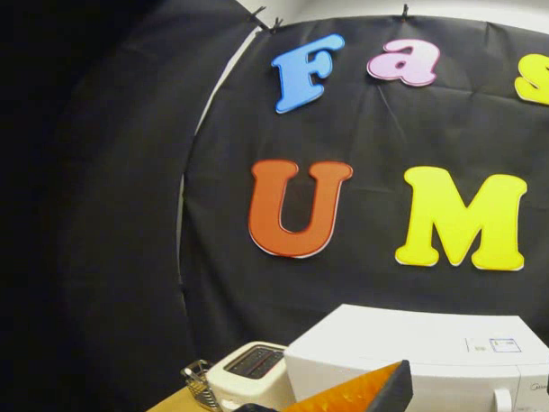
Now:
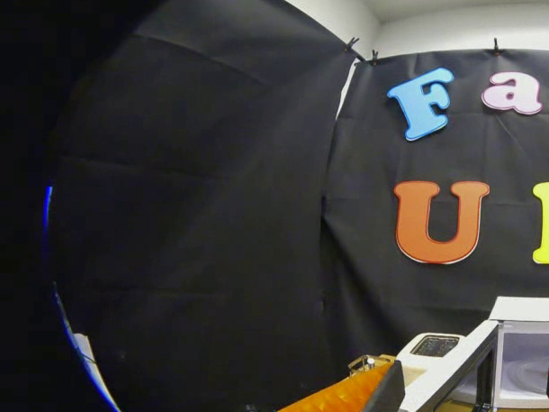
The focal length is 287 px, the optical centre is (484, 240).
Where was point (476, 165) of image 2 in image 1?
[343, 143]
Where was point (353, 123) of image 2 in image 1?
[230, 96]
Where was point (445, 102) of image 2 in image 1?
[327, 70]
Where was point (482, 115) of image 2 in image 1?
[363, 86]
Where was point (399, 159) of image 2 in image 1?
[263, 134]
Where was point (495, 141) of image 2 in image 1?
[370, 116]
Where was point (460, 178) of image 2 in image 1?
[321, 158]
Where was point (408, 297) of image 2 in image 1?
[260, 294]
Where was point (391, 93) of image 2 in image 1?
[276, 62]
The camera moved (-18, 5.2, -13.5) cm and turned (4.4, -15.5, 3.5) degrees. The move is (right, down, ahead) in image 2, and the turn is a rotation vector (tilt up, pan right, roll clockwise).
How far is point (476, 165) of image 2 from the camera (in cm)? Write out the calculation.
Same point in image 1: (343, 143)
Lens distortion: too large to triangulate
Depth ≈ 91.8 cm
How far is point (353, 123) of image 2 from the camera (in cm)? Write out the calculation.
Same point in image 1: (230, 96)
Lens distortion: too large to triangulate
Depth ≈ 90.7 cm
